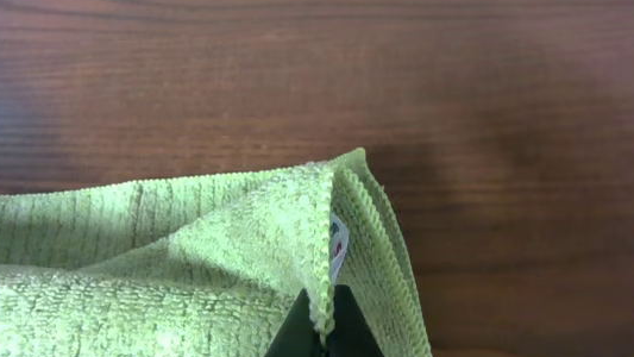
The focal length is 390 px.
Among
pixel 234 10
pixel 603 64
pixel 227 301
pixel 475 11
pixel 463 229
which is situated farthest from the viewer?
pixel 234 10

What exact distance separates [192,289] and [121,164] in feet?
0.290

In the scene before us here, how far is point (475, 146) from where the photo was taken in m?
0.185

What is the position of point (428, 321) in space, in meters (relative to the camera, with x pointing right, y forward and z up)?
(0.046, 0.156, -0.058)

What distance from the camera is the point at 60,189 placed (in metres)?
0.202

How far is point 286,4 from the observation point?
0.238 meters

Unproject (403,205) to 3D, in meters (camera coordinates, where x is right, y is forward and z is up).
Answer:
(0.040, 0.177, -0.012)

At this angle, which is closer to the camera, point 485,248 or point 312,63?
point 485,248

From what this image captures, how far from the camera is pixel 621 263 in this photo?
156 millimetres

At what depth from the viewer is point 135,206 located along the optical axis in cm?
18.7

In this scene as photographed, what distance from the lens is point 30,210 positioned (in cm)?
19.3

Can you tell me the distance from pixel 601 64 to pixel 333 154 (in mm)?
147

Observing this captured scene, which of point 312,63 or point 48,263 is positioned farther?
point 312,63

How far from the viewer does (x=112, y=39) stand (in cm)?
24.3

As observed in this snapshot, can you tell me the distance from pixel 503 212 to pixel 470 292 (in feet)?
0.129

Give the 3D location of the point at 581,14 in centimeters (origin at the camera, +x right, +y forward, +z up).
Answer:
(14.7, 21.0, 9.1)

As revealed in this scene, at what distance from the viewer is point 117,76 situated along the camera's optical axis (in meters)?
0.230

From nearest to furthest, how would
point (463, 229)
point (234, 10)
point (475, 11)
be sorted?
point (463, 229), point (475, 11), point (234, 10)

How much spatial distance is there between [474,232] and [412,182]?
0.035 m

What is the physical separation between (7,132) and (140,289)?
0.469 ft

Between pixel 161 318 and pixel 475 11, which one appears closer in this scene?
pixel 161 318

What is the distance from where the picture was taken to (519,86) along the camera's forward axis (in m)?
0.196

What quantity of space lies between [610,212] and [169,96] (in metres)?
0.227
